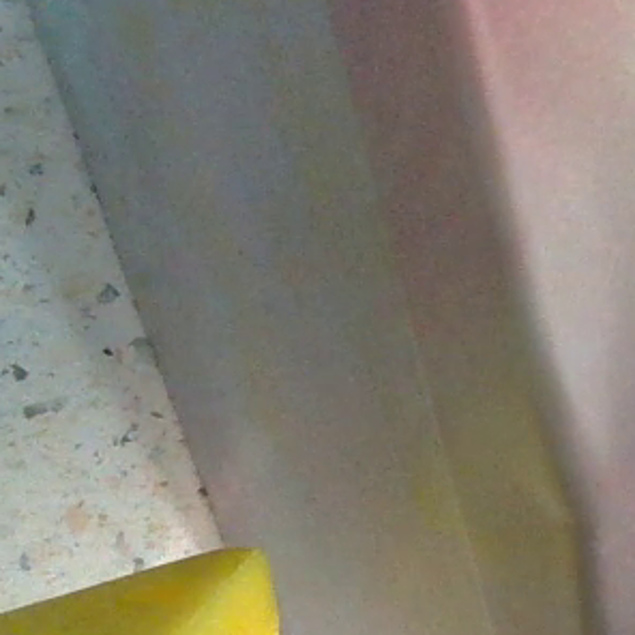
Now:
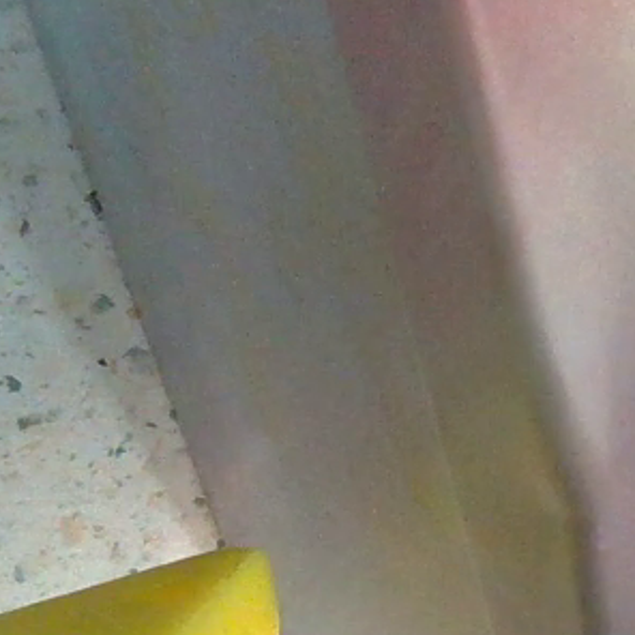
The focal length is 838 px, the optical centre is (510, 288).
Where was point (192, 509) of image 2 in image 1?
[195, 499]
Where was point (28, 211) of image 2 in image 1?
[35, 200]
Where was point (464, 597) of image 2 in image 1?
[469, 583]
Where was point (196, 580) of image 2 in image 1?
on the gripper
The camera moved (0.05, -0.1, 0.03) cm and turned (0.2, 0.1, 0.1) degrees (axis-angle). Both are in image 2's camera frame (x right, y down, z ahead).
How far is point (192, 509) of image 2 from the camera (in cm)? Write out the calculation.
Same point in image 1: (195, 499)
Lens distortion: small
With the camera's turn undone = (195, 499) rotated by (-0.2, -0.1, -0.1) degrees = (193, 503)
Disparity in y = 503 - 509 = -6 px, too small to triangulate
Depth by eye ≈ 13.1 cm
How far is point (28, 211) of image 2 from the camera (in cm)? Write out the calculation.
Same point in image 1: (35, 200)
Lens distortion: small
With the camera's turn undone = (35, 200) rotated by (-0.2, -0.1, -0.1) degrees = (33, 204)
Disparity in y = 204 - 211 = -7 px, too small to triangulate
Depth by eye ≈ 11.2 cm
